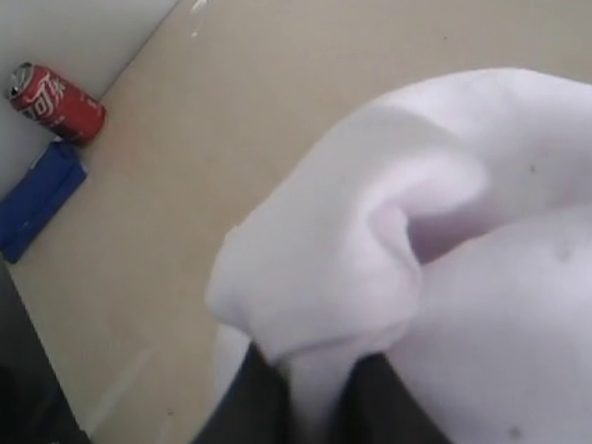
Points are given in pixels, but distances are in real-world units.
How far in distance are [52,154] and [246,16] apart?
0.329 metres

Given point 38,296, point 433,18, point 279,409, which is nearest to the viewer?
point 279,409

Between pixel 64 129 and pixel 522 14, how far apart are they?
2.024ft

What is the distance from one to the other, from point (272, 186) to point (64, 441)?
0.315 m

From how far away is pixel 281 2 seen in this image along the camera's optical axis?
2.679ft

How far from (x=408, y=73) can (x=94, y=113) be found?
489mm

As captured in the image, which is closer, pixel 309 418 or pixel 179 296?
pixel 309 418

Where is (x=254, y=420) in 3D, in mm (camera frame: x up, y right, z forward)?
(-25, -5, 89)

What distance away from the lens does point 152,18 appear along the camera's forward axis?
97.6 cm

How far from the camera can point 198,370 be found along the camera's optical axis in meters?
0.636

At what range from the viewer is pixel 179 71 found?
885mm

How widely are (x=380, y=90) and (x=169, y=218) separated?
27.4 centimetres

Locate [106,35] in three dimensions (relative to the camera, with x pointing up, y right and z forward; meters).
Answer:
(0.259, -0.262, 0.958)

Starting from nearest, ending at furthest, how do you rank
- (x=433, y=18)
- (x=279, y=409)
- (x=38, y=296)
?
(x=279, y=409) < (x=433, y=18) < (x=38, y=296)

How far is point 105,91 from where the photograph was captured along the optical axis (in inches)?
38.97

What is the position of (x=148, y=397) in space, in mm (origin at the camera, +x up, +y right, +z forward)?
(-165, -139, 662)

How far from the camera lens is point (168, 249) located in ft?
2.426

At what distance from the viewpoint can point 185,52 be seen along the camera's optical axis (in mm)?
899

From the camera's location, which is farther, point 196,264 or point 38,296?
point 38,296

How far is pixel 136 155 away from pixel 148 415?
340 millimetres

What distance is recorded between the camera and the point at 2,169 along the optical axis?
0.980 m

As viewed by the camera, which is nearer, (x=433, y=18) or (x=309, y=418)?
(x=309, y=418)

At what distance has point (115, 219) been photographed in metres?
0.826
